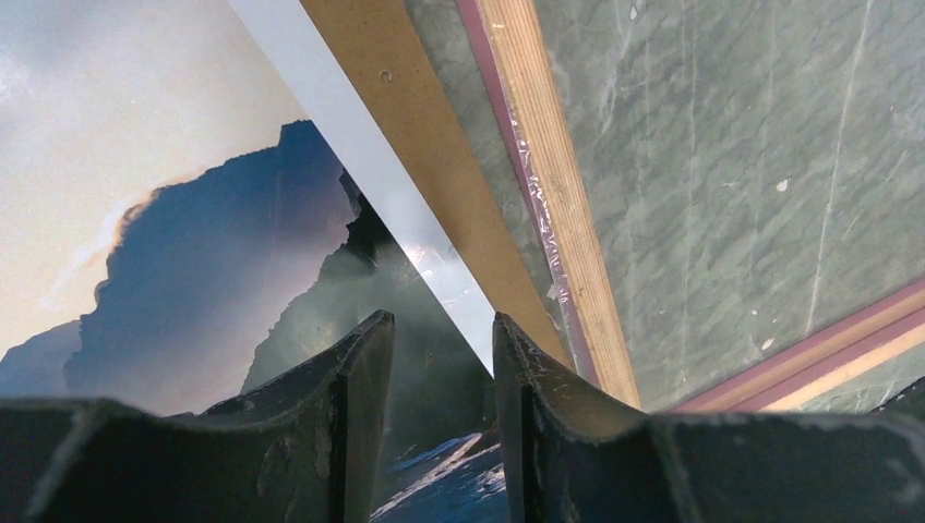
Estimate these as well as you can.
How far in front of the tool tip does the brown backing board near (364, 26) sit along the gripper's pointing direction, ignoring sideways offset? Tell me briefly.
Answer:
About 5.5 cm along the axis.
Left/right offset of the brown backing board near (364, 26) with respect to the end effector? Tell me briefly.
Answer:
Best guess: 2.2 cm to the left.
